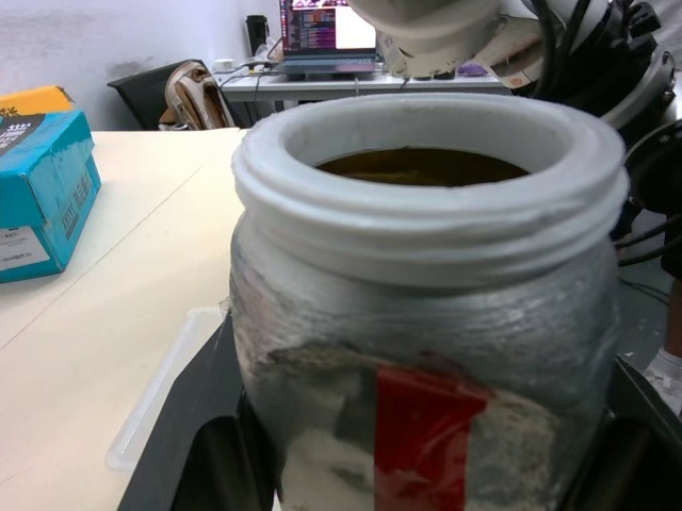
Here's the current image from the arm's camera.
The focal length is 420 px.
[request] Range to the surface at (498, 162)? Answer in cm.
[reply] It's roughly 6.6cm from the lens.
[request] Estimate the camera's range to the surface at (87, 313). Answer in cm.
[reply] 31.7cm.
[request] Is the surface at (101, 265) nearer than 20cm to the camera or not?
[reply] no
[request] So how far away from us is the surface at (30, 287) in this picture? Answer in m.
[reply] 0.343m, roughly.
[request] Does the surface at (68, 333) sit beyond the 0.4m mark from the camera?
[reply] no
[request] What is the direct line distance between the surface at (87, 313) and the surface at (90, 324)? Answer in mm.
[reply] My estimate is 14mm.
